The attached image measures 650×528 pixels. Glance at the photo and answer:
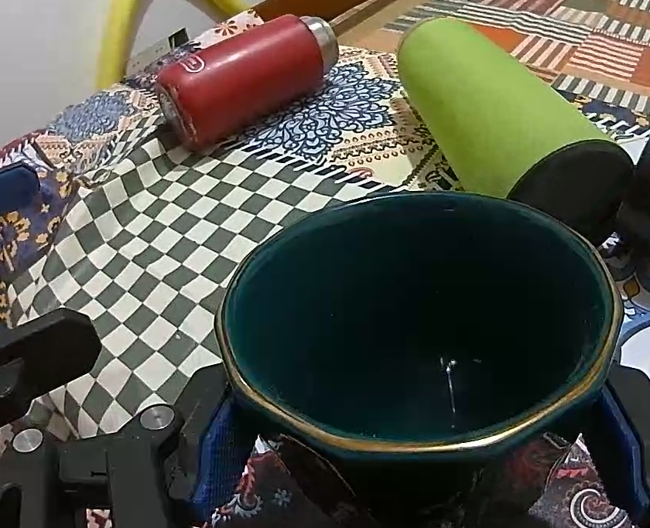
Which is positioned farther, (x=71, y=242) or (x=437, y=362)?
(x=71, y=242)

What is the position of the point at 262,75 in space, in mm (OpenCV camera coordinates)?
(-43, -119, 290)

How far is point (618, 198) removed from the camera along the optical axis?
0.163 meters

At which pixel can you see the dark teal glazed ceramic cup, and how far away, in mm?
(422,350), 139 mm

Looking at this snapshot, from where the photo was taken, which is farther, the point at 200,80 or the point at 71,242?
the point at 200,80

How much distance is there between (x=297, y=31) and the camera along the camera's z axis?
29.7cm

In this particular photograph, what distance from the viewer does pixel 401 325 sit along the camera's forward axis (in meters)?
0.136

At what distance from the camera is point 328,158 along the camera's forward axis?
27.8 centimetres

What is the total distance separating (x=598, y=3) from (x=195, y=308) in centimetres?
106.1

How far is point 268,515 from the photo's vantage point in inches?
5.77

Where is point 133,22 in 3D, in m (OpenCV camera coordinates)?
(-0.565, -0.639, 1.135)

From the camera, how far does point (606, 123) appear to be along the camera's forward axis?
0.834ft

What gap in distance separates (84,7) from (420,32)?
1.152 metres

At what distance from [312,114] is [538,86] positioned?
0.559ft

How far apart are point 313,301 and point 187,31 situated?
4.739 ft

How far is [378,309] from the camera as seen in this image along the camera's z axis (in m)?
0.133

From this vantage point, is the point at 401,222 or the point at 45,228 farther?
the point at 45,228

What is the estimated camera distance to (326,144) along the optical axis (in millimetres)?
289
